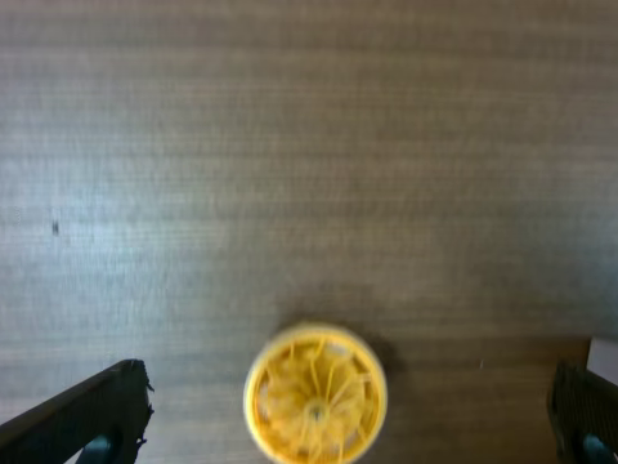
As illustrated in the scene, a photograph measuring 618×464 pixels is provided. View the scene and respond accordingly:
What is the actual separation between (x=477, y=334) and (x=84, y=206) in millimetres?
172

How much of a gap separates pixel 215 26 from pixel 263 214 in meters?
0.08

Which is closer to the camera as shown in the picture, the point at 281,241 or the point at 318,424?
the point at 318,424

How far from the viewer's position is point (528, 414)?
17.2 cm

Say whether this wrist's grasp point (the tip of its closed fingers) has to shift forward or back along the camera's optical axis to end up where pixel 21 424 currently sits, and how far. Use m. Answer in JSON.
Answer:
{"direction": "back", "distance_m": 0.026}

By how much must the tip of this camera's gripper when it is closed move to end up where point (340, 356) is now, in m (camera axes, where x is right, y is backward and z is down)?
(0.003, -0.055, 0.011)

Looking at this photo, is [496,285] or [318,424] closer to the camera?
[318,424]

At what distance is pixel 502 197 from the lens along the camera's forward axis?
0.18m

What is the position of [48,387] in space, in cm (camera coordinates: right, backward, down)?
(-10.2, -17.4, 6.1)

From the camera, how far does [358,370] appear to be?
15.4 centimetres

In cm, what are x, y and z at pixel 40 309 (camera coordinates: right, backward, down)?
(-10.6, -17.6, 3.1)

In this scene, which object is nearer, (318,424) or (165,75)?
(318,424)

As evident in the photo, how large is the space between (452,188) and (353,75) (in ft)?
0.21

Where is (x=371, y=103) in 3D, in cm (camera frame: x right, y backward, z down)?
(2.7, -18.0, -5.6)

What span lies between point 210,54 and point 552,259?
0.17m

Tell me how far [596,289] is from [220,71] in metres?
0.19

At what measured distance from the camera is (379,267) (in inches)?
6.92

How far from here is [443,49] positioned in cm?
18.1

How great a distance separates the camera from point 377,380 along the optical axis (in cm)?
15.1

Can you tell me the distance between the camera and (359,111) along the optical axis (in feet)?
0.59

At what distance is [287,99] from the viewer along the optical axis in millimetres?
180

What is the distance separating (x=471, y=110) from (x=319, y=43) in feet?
0.24

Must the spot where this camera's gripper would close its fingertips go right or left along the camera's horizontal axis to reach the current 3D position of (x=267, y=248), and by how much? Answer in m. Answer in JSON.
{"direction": "left", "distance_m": 0.026}

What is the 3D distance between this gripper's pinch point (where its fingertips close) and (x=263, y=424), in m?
0.07

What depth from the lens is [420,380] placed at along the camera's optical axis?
17.3cm
